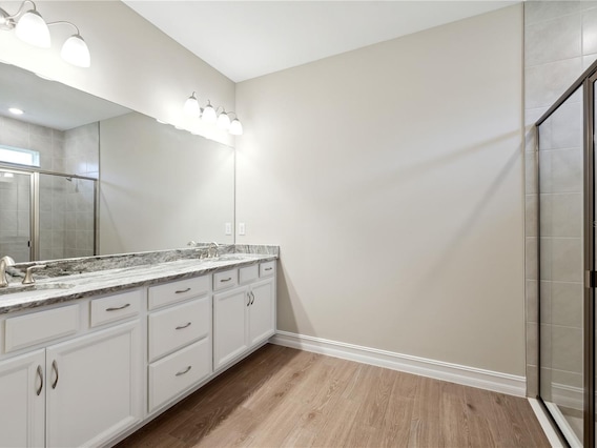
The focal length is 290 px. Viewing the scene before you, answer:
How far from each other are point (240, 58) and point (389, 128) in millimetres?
1504

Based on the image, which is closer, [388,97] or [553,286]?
[553,286]

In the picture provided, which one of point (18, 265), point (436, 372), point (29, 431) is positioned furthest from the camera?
point (436, 372)

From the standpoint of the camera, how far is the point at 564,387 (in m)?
1.65

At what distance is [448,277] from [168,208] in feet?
7.54

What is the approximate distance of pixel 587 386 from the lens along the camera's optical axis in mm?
1367

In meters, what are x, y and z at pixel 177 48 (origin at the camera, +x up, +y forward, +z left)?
(1.48, 2.44, 1.03)

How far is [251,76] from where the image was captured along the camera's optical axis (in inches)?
117

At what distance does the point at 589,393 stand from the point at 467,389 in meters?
0.87

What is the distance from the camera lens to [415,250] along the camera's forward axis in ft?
7.61

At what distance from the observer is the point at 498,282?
209 centimetres

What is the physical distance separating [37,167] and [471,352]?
10.1 feet

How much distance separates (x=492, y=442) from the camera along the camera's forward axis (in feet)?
5.24

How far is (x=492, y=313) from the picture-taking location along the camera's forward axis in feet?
6.90

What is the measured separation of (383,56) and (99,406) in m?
3.01

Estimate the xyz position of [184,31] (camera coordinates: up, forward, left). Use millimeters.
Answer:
(1541, 2298, 912)

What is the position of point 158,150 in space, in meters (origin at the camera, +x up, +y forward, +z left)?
(0.59, 2.31, 1.13)

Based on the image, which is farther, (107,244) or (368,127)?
(368,127)

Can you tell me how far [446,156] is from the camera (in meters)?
2.22

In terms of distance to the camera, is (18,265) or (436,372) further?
(436,372)

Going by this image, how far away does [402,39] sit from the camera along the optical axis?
2380 millimetres

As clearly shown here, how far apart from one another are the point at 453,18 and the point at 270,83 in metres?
1.62

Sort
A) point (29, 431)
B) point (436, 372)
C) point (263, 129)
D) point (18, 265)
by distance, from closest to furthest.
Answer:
1. point (29, 431)
2. point (18, 265)
3. point (436, 372)
4. point (263, 129)
